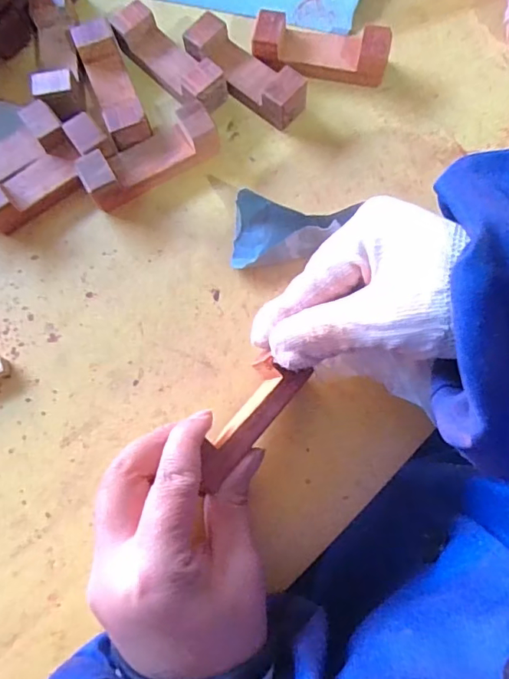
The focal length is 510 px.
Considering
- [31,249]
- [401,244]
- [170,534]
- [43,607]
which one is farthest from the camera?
[31,249]

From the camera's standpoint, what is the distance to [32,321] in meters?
0.28

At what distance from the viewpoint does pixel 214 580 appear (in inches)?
7.80

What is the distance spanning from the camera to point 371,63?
288mm

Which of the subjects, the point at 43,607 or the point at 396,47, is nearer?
the point at 43,607

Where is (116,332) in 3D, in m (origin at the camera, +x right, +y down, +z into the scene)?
(-0.074, -0.003, 0.276)

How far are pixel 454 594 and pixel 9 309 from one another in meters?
0.26

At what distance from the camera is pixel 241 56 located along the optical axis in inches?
11.80

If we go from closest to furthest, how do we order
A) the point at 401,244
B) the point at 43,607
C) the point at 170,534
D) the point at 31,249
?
the point at 170,534
the point at 401,244
the point at 43,607
the point at 31,249

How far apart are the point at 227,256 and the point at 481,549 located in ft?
0.64

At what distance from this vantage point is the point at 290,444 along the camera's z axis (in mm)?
259

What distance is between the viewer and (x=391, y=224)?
217 millimetres

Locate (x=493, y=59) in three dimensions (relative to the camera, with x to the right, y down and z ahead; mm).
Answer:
(143, -168, 308)

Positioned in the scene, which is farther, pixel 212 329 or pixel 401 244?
pixel 212 329

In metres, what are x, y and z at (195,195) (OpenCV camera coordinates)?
(-0.034, -0.082, 0.292)

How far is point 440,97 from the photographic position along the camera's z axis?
0.30m

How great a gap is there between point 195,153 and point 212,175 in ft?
0.05

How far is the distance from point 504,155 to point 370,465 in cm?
15.8

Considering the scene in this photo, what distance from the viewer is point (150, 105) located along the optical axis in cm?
30.8

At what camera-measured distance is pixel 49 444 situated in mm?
263

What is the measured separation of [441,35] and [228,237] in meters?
0.18

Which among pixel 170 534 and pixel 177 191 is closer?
pixel 170 534

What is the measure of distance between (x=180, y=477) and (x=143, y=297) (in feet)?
0.37
